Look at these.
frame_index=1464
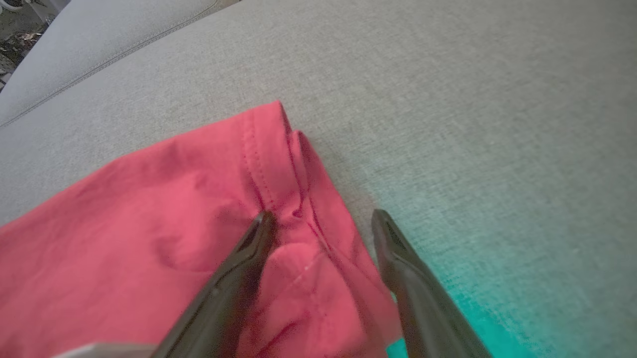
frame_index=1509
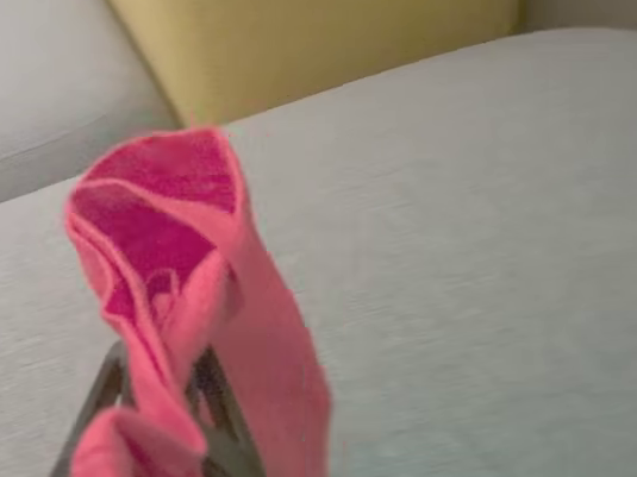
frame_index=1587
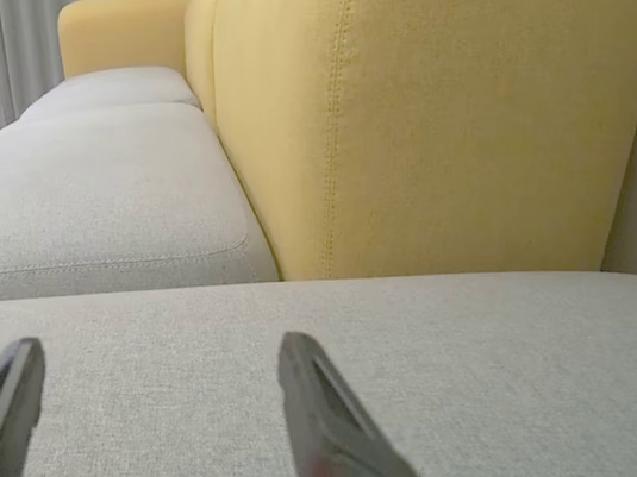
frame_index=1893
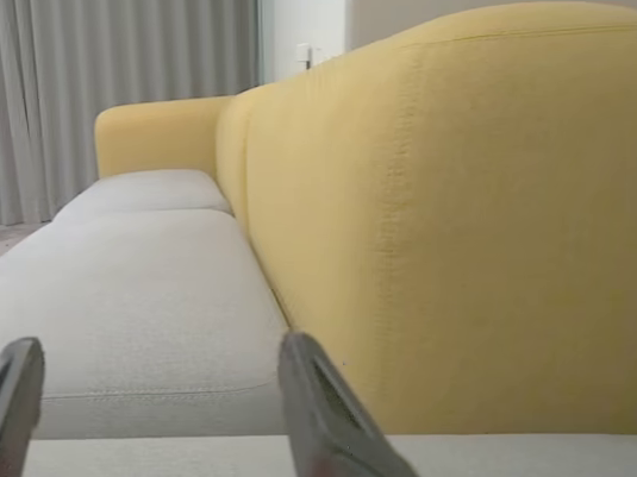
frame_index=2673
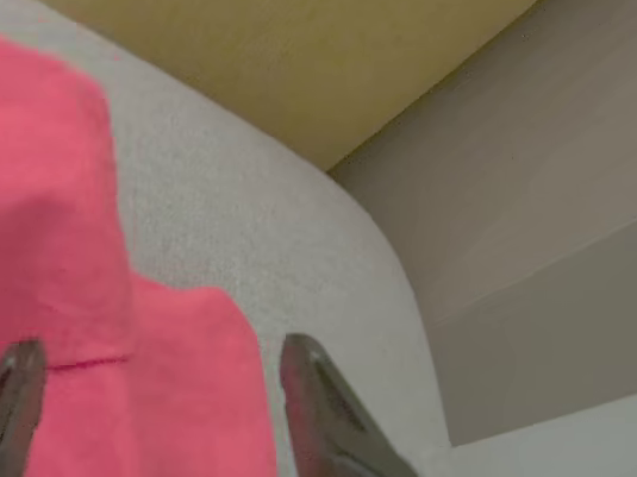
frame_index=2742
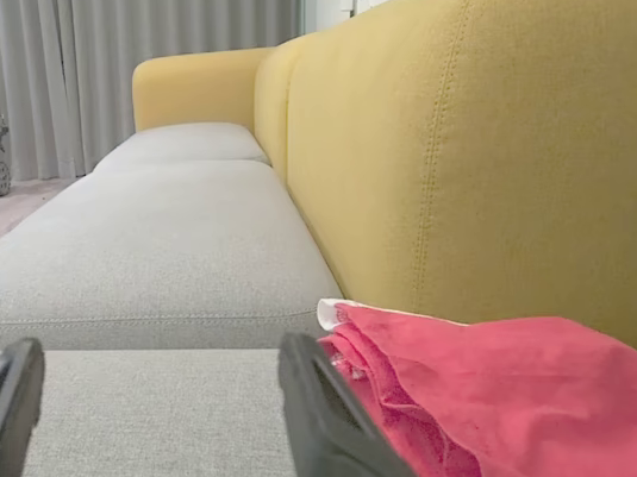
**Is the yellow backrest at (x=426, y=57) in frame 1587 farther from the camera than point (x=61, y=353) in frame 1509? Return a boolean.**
true

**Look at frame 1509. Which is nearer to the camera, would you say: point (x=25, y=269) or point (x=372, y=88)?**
point (x=25, y=269)

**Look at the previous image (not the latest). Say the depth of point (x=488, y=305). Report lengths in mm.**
416

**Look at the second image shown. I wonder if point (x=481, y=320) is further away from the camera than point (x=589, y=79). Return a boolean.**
false

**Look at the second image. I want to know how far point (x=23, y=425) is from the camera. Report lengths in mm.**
208

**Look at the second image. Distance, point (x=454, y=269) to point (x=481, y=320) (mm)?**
29

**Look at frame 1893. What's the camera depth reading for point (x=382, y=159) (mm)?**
548

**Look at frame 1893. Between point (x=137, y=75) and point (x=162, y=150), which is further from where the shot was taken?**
point (x=137, y=75)

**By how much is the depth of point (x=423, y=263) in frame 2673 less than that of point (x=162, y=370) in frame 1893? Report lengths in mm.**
142

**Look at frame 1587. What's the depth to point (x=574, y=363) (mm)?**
366

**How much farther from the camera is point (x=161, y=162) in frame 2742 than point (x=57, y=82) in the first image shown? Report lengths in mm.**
1226

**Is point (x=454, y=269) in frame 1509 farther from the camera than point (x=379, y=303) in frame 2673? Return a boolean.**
false

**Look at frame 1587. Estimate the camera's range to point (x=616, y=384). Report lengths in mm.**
347

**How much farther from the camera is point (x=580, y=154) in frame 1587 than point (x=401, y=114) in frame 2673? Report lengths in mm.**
112

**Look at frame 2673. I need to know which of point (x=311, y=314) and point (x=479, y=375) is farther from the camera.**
point (x=479, y=375)

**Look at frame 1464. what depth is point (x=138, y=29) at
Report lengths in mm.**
413

